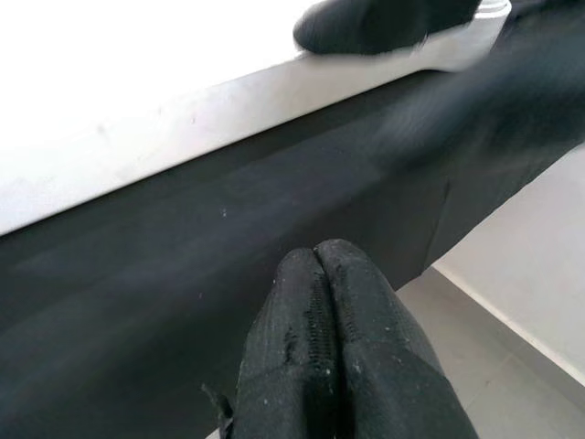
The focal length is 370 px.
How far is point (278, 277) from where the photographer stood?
8.4 cm

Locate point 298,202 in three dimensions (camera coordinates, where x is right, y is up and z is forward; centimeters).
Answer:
(0.1, 0.8, 19.2)

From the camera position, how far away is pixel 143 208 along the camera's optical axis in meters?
0.171

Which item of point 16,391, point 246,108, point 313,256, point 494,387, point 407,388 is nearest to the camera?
point 407,388

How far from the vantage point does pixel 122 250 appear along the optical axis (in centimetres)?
15.8

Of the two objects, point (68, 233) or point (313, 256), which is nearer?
point (313, 256)

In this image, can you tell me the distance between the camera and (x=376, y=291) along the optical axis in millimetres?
70

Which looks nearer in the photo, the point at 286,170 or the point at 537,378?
the point at 286,170

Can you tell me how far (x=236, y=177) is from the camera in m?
0.190

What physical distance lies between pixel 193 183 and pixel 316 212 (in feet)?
0.209

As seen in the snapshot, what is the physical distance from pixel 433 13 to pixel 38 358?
19.7 cm

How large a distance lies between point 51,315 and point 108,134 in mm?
74

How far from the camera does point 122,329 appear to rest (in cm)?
15.2

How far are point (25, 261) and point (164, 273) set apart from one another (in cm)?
5.4

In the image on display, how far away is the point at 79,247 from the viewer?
0.155 m

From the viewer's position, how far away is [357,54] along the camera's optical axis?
0.145 meters

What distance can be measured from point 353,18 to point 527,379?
99.1 cm

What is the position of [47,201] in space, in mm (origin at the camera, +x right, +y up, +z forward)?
(-101, 7, 151)

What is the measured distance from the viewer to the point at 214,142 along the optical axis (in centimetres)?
19.1

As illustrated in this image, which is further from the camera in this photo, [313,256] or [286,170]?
[286,170]

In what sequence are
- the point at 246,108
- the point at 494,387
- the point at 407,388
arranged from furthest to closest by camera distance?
1. the point at 494,387
2. the point at 246,108
3. the point at 407,388

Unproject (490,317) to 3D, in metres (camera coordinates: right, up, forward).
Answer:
(0.449, -0.229, 0.856)
